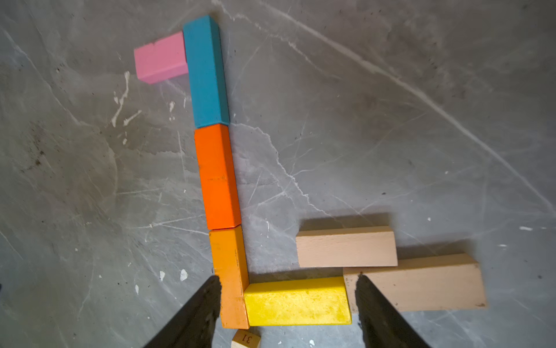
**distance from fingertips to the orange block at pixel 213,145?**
134 millimeters

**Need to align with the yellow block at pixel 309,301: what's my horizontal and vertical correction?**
21 millimeters right and 74 millimeters down

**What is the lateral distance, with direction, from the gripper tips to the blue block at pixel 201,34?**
78 millimeters left

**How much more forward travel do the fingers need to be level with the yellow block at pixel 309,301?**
41 millimeters

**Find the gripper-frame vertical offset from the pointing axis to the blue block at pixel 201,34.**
116 millimeters up

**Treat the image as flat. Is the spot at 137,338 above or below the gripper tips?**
below

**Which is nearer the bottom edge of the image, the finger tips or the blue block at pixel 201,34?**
the finger tips

